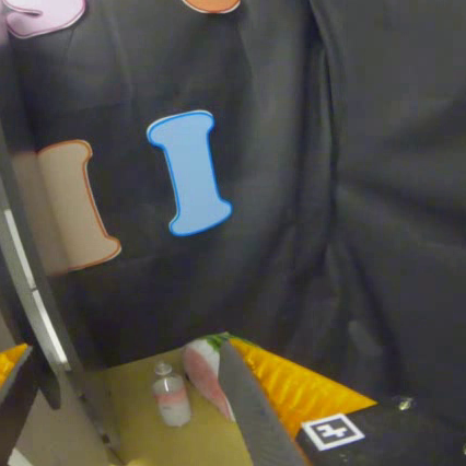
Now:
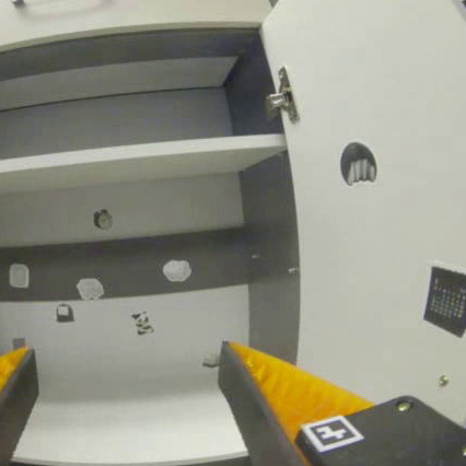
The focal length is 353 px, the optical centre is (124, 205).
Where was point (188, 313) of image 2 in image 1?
out of view
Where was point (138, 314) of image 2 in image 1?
out of view
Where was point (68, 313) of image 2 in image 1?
out of view
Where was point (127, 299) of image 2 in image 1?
out of view
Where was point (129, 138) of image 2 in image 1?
out of view
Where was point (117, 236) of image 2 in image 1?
out of view
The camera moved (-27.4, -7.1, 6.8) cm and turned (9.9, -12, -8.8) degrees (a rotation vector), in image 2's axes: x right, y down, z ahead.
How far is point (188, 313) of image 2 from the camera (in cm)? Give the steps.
Match in image 1: out of view, so can't triangulate
Estimated depth ≈ 63.5 cm
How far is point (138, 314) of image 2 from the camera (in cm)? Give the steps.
Match in image 1: out of view, so can't triangulate
Estimated depth ≈ 64.0 cm
